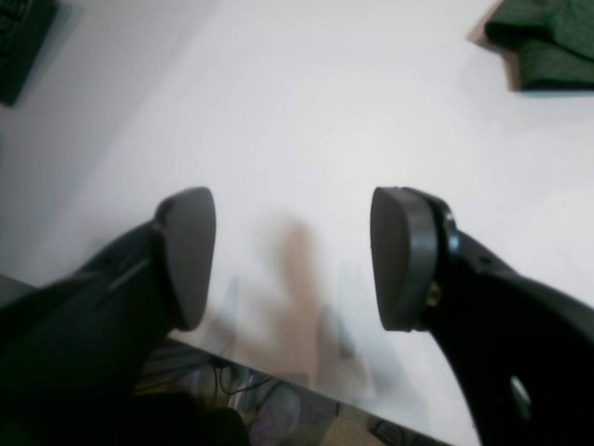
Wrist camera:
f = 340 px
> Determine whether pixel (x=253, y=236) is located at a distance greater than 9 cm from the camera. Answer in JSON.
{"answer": true}
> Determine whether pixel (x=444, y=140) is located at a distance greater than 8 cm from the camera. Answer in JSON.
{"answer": true}
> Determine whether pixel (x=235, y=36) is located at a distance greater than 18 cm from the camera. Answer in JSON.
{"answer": true}
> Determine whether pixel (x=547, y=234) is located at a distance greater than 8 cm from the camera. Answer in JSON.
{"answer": true}
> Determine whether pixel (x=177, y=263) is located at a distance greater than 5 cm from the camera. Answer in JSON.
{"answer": true}
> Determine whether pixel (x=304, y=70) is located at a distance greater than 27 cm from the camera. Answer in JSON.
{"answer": false}
